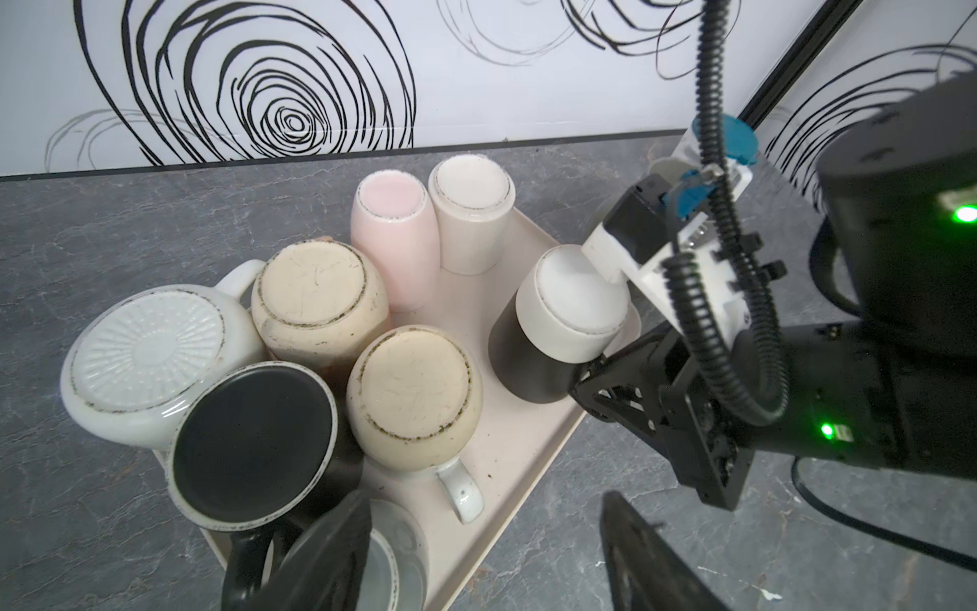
Which side should I shove the mug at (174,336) from, right or left, so it slides out of the frame across the closer side edge? Answer: right
Using clock directions with 12 straight ahead, is the mug nearer 9 o'clock or 3 o'clock for someone in front of the camera facing it? Answer: 3 o'clock
